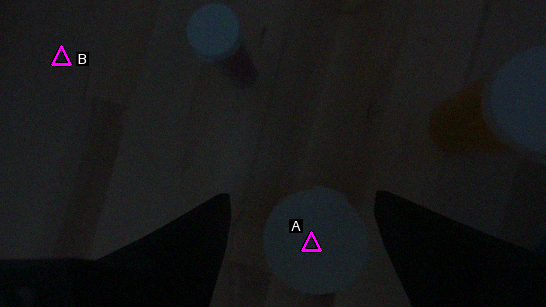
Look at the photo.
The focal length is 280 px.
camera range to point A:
119 mm
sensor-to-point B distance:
210 mm
